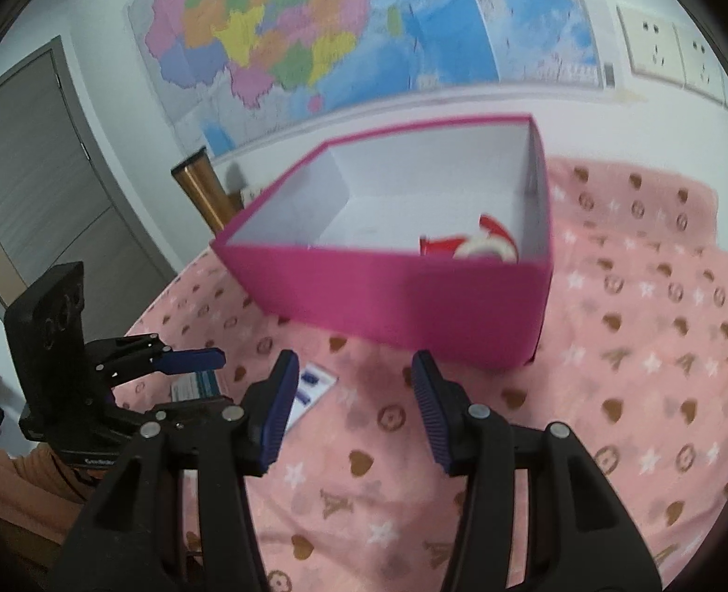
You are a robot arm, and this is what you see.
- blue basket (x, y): not found
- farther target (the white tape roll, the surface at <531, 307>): the white tape roll
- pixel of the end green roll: not in this picture
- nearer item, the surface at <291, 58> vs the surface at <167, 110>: the surface at <291, 58>
